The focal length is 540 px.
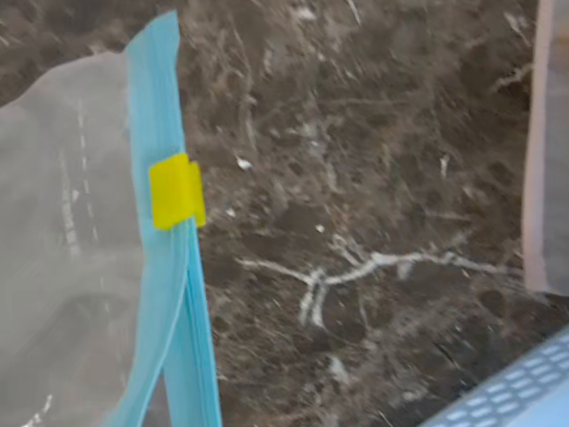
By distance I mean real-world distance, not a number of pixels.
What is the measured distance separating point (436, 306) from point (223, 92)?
6.81 inches

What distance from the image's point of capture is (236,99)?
34.8cm

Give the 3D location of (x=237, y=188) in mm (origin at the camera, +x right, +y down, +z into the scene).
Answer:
(-29, -13, 326)

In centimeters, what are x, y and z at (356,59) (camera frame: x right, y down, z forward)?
(3.9, -9.1, 40.3)

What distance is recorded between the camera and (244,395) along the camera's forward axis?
283 mm

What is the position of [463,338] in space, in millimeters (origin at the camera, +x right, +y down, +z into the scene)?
(98, 71, 359)

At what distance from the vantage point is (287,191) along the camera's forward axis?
0.34m

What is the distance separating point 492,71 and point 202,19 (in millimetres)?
208

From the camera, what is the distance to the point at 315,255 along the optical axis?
334 millimetres

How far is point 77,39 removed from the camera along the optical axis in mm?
314

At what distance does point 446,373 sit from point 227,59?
215 mm

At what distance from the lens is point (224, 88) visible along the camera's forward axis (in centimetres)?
34.8

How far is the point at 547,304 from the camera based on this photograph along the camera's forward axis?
1.300 ft

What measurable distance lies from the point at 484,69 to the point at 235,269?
239mm

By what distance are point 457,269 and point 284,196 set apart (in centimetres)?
11.5

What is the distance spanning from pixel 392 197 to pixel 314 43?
106 millimetres

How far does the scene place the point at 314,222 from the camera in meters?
0.34

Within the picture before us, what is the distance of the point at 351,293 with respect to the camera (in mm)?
335
